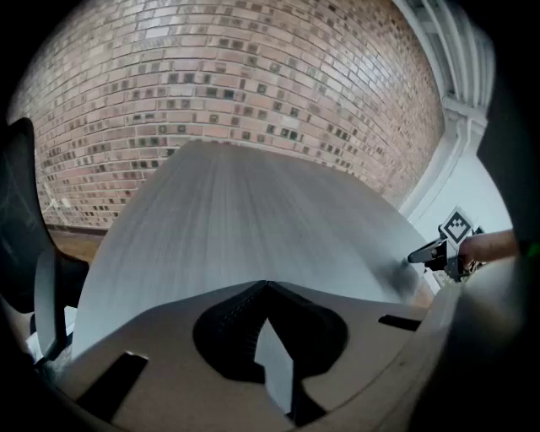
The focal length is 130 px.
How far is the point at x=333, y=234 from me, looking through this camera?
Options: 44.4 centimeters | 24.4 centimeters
24.4 centimeters
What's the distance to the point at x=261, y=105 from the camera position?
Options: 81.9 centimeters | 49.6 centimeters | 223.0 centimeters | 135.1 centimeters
49.6 centimeters
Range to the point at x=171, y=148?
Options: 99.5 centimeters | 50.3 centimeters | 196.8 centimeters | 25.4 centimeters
50.3 centimeters
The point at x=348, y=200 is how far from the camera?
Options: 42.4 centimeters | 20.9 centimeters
42.4 centimeters
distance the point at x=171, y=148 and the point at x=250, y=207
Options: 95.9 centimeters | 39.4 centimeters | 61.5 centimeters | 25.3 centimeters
61.5 centimeters
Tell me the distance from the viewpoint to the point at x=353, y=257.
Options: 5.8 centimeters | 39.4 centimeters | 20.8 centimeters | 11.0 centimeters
20.8 centimeters
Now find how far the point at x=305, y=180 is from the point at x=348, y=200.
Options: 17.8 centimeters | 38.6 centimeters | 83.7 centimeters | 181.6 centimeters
17.8 centimeters
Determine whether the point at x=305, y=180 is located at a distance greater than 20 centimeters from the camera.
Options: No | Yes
Yes
